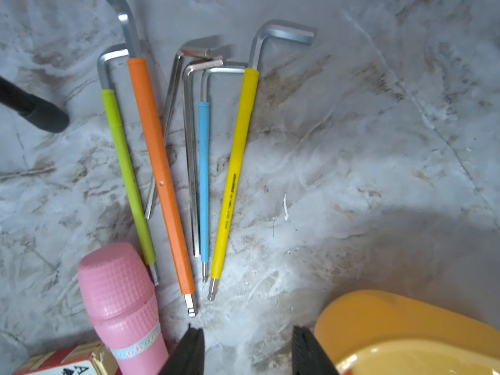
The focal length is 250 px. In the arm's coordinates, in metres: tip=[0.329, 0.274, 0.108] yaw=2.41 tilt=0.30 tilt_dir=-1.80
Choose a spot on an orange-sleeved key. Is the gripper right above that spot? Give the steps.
Orange-sleeved key: at (136, 63)
Where the gripper would land: (269, 246)
Gap right in the image ≈ -0.082 m
Gap up in the image ≈ 0.114 m
Image right, in the arm's axes = (cos(yaw), sin(yaw)) = (cos(2.41), sin(2.41)) = (-0.744, 0.668)
Image up, in the arm's axes = (-sin(yaw), cos(yaw)) = (-0.668, -0.744)
Move = gap right · image right + gap up · image up = -0.082 · (-0.744, 0.668) + 0.114 · (-0.668, -0.744) = (-0.015, -0.140) m
Target = tip + move = (0.329, 0.274) + (-0.015, -0.140) = (0.314, 0.134) m
Distance to move = √((-0.015)² + (-0.140)²) = 0.141 m
Lined up (within 0.02 m)? 0.141 ≥ 0.02, so no
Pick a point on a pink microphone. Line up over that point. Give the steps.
Pink microphone: at (116, 287)
Where the gripper would land: (269, 246)
Gap right in the image ≈ -0.096 m
Gap up in the image ≈ -0.016 m
Image right, in the arm's axes = (cos(yaw), sin(yaw)) = (cos(2.41), sin(2.41)) = (-0.744, 0.668)
Image up, in the arm's axes = (-sin(yaw), cos(yaw)) = (-0.668, -0.744)
Move = gap right · image right + gap up · image up = -0.096 · (-0.744, 0.668) + (-0.016) · (-0.668, -0.744) = (0.082, -0.052) m
Target = tip + move = (0.329, 0.274) + (0.082, -0.052) = (0.411, 0.222) m
Distance to move = √(0.082² + (-0.052)²) = 0.097 m
Already lined up (within 0.02 m)? 0.097 ≥ 0.02, so no
